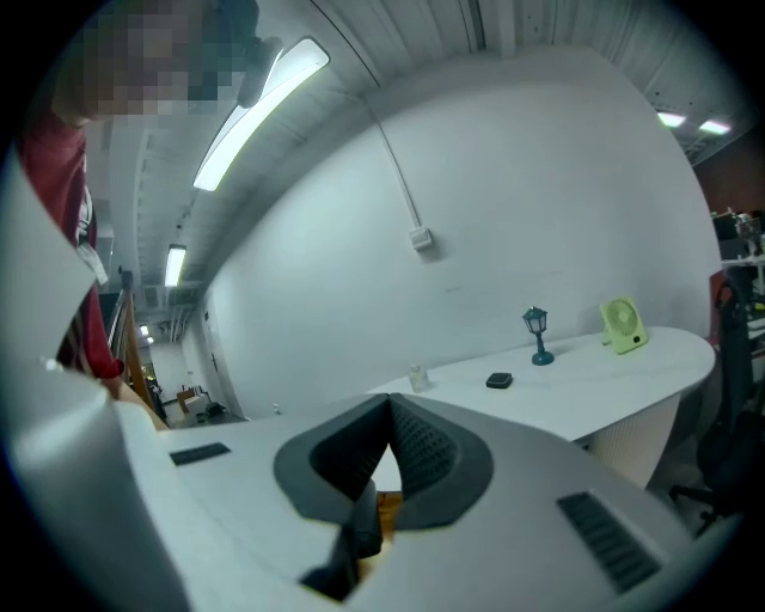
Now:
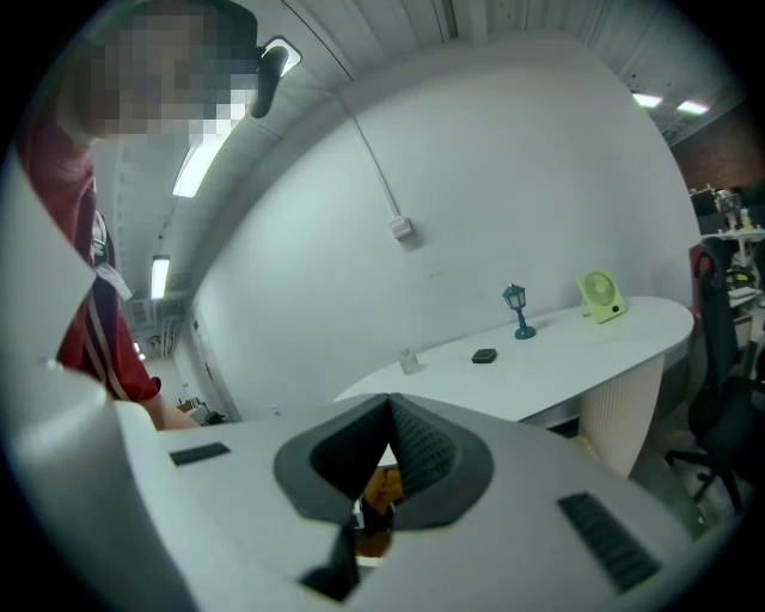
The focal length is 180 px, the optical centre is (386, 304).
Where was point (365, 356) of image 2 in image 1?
[373, 367]
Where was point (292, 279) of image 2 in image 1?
[306, 281]
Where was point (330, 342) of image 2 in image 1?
[339, 348]
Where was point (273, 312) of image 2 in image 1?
[284, 312]
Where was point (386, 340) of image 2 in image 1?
[397, 352]
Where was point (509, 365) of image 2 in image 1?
[525, 392]
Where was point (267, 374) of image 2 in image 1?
[272, 373]
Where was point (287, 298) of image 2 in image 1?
[300, 300]
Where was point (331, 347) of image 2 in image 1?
[340, 353]
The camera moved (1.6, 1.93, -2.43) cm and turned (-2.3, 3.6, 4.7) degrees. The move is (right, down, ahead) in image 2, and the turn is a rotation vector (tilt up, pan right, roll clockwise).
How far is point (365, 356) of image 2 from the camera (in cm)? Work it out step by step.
Match in image 1: (373, 367)
Lens distortion: small
With the camera's turn undone = (373, 367) rotated by (2.3, -3.6, -4.7) degrees = (367, 361)
Disparity in y = 361 - 356 = 5 px, too small to triangulate
Depth ≈ 102.5 cm
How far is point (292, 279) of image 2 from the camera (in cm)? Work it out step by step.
Match in image 1: (306, 281)
Lens distortion: small
With the camera's turn undone = (306, 281) rotated by (2.3, -3.6, -4.7) degrees = (290, 280)
Disparity in x = 290 - 292 = -2 px, too small to triangulate
Depth ≈ 115.1 cm
